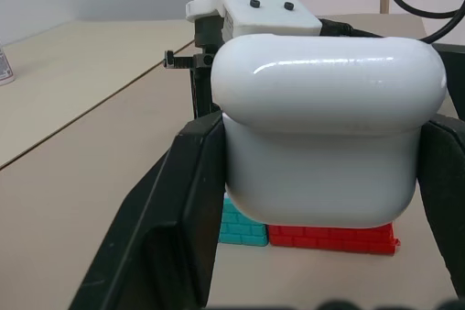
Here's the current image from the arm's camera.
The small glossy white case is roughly 4.8 cm across.
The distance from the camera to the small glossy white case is 8.1 cm.
